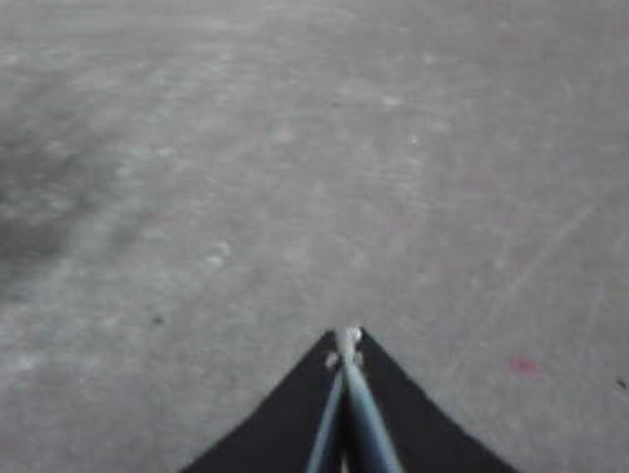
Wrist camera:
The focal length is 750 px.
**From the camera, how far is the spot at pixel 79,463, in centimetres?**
27.7

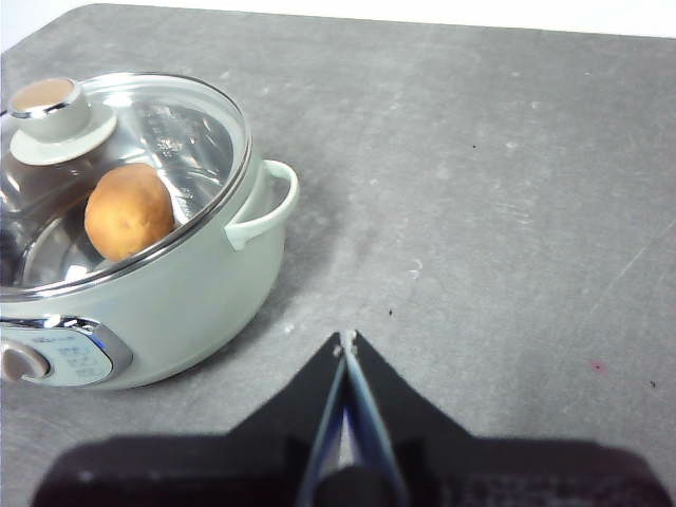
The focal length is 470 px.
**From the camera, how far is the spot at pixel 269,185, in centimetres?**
35.4

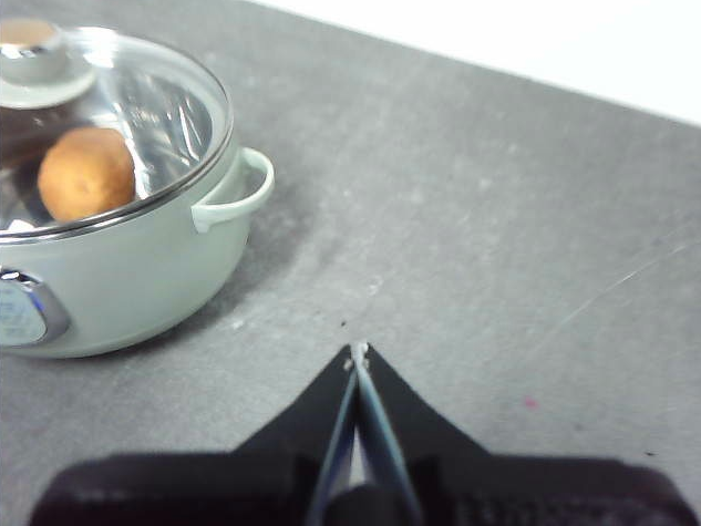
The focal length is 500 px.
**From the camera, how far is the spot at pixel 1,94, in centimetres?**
30.3

